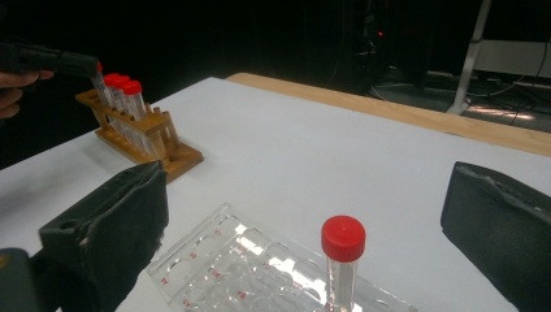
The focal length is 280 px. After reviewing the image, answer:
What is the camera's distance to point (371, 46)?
74.87 inches

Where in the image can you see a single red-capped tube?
[341, 259]

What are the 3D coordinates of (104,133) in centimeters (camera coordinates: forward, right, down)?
(50.1, -30.4, -4.0)

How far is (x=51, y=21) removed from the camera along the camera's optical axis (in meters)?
0.85

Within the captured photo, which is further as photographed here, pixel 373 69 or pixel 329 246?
pixel 373 69

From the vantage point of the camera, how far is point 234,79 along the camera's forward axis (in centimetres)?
73.8

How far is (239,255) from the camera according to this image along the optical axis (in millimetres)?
196

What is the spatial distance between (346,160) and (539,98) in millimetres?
1877

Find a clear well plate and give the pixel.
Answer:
(241, 267)

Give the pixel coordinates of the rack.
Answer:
(143, 139)

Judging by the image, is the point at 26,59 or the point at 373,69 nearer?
the point at 26,59

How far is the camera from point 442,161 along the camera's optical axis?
0.35 m

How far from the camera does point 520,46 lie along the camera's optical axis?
1294mm

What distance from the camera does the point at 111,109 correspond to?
0.40m

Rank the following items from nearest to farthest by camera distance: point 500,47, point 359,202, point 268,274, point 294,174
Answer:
point 268,274 → point 359,202 → point 294,174 → point 500,47

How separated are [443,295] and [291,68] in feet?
5.62

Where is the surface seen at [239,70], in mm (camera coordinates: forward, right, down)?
(1634, -204, -491)

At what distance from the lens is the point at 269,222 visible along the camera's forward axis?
1.011 ft

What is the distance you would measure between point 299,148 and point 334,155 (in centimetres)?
5.3

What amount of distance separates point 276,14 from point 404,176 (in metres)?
1.57
